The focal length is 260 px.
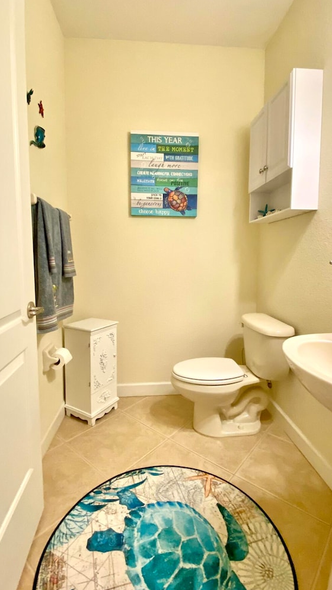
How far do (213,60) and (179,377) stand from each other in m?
2.14

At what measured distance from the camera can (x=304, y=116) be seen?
1196 mm

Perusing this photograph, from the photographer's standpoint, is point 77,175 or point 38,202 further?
point 77,175

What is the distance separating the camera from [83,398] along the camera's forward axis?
1.69 meters

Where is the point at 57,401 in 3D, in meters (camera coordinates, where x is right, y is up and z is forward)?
(-0.69, -0.67, 1.66)

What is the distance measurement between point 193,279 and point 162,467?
3.83 feet

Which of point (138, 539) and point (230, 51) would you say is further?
point (230, 51)

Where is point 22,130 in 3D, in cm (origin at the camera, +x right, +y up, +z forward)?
(-49, 57, 85)

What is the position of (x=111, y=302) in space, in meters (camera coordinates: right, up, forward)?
(-0.40, -0.05, 1.91)

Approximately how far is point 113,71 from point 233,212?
4.17 ft

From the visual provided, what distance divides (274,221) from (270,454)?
1.39 meters

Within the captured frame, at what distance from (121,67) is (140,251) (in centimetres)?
125

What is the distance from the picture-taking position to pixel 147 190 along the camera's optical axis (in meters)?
1.78

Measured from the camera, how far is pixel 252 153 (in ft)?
5.37

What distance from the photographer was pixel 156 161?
1751mm

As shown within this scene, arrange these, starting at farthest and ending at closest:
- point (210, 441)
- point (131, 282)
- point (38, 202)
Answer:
point (131, 282), point (210, 441), point (38, 202)

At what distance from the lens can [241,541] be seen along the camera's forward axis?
1.02 metres

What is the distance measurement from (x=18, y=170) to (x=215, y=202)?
137 centimetres

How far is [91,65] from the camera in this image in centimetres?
165

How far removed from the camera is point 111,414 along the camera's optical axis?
1.81 metres

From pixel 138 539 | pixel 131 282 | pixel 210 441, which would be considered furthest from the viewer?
pixel 131 282

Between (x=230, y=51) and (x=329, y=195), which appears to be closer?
(x=329, y=195)

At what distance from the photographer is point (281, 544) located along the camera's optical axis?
101 centimetres
